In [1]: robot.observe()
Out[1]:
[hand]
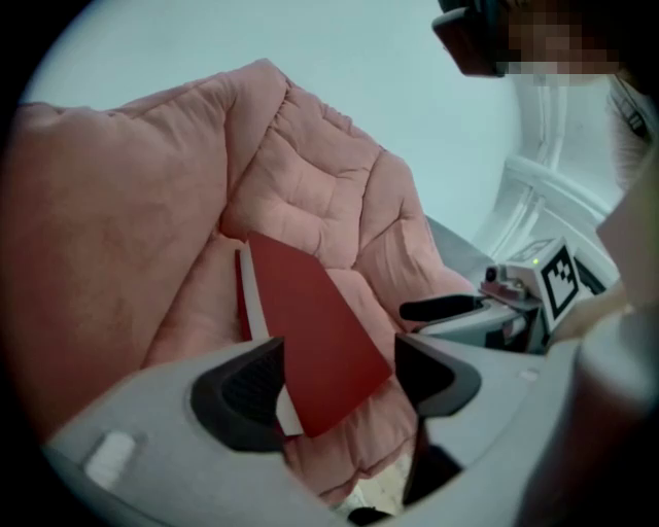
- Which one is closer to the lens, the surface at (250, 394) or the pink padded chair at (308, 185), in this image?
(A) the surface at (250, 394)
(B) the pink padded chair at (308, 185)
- (A)
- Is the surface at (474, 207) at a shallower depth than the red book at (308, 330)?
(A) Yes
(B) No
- (B)
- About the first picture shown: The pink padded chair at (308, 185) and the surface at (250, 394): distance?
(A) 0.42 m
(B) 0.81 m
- (A)
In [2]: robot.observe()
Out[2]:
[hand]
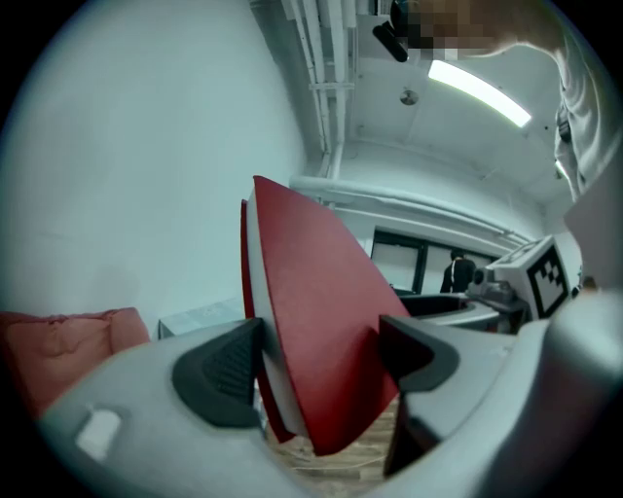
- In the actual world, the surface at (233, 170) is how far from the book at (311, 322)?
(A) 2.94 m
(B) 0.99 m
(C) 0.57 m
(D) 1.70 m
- (B)
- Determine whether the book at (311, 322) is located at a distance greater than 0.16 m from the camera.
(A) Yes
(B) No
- (B)
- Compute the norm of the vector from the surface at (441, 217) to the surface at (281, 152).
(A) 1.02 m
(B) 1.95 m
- (B)
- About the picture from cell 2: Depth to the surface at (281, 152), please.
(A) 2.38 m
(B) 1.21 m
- (B)
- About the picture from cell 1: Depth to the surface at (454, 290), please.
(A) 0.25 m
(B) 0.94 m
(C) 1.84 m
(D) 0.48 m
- (A)
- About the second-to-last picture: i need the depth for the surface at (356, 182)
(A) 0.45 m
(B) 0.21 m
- (A)
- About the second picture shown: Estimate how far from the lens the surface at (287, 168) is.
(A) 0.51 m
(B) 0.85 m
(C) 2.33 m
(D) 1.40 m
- (D)
